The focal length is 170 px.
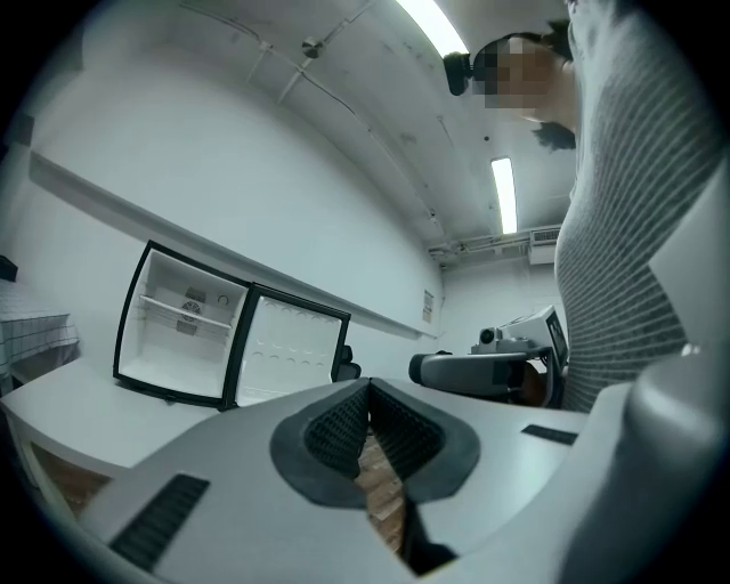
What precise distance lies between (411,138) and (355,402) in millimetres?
2462

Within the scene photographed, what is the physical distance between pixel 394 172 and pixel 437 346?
308.8cm

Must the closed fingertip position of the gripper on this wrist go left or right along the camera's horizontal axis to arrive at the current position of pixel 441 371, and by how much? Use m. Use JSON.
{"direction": "right", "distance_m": 0.050}

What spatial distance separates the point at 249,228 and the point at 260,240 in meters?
0.116

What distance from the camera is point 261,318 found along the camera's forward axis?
545 millimetres

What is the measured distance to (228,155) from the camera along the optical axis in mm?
882

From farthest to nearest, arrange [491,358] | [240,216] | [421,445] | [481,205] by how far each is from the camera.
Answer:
1. [481,205]
2. [240,216]
3. [491,358]
4. [421,445]

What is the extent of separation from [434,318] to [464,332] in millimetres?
653

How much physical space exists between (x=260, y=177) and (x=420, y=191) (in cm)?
189.5

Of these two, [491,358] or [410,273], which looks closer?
[491,358]

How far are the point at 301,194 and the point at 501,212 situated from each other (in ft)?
7.488

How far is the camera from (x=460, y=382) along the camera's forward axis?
11.7 cm

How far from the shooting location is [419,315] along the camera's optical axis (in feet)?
8.965

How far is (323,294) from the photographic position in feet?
5.094

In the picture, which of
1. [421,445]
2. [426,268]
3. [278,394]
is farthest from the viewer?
[426,268]

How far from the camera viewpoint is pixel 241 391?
456 mm

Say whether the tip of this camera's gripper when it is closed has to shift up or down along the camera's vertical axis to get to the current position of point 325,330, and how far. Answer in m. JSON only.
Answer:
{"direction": "down", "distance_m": 0.097}

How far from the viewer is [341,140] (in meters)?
1.624

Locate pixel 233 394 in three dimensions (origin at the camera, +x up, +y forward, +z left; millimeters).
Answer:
(-339, 446, 447)

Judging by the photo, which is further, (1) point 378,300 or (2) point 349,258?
(1) point 378,300

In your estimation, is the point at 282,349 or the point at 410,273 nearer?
the point at 282,349

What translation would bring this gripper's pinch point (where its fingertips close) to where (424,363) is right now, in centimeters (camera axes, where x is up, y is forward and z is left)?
(-0.1, 1.5, -3.7)

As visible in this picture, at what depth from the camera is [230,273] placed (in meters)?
1.020

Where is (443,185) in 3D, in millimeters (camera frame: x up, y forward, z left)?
(1518, 2071, -1075)

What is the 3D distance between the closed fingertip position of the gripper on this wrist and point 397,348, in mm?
2376

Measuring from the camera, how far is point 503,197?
1.515 meters

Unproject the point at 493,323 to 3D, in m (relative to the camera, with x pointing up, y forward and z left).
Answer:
(-0.549, 2.715, -2.318)
